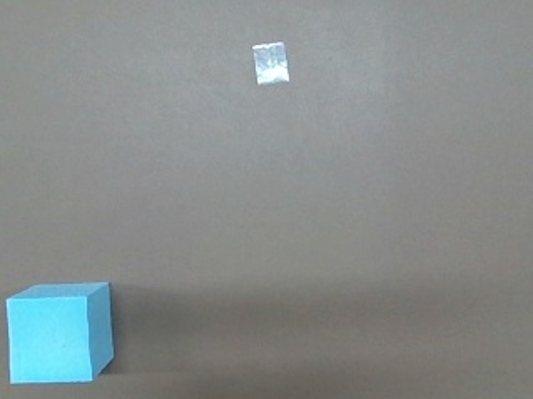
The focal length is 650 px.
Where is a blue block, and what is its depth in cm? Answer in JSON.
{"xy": [60, 343], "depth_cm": 44.2}
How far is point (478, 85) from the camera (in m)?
0.49
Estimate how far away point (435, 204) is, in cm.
50.0
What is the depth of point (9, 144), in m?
0.50
